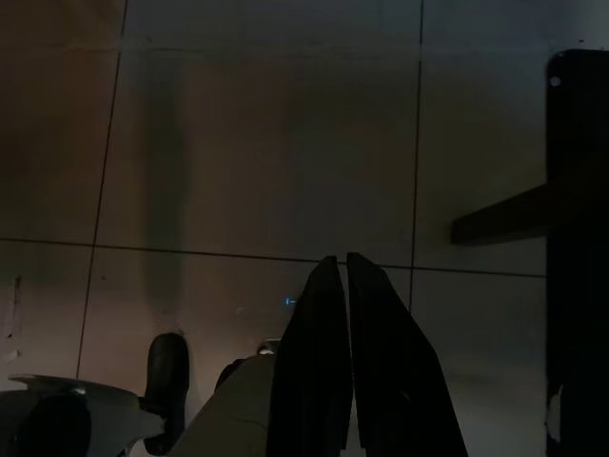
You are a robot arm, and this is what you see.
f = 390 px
<question>please estimate depth for point x=186, y=239
No need to be exact.</question>
<answer>0.68 metres.</answer>
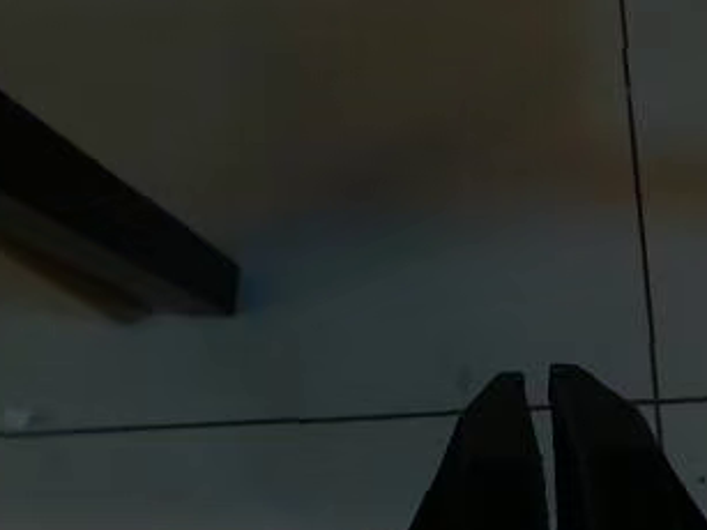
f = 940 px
<question>please estimate depth for point x=120, y=231
No need to be exact.</question>
<answer>0.55 metres.</answer>
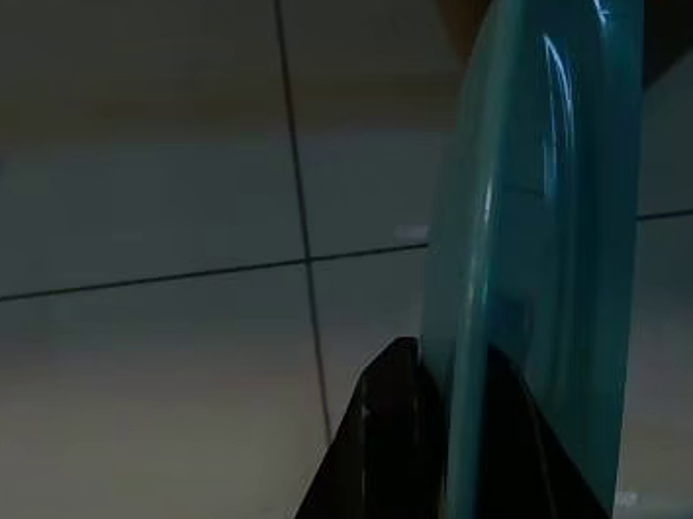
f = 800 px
<question>please estimate depth for point x=576, y=367
No need to be exact.</question>
<answer>0.18 metres.</answer>
